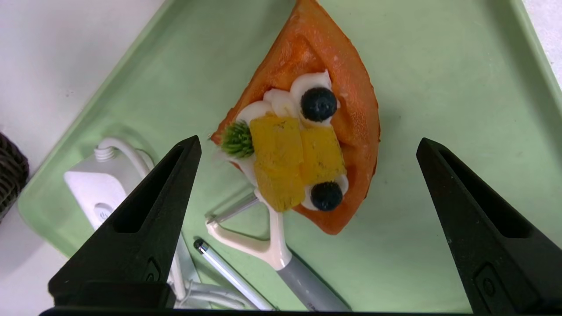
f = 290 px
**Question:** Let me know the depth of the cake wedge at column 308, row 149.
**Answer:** 4.2 in

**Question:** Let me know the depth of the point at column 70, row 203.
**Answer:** 10.2 in

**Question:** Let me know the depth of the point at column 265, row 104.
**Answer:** 4.4 in

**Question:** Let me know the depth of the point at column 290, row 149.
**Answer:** 4.1 in

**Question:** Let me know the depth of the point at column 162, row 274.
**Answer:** 3.1 in

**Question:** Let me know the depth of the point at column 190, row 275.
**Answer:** 10.0 in

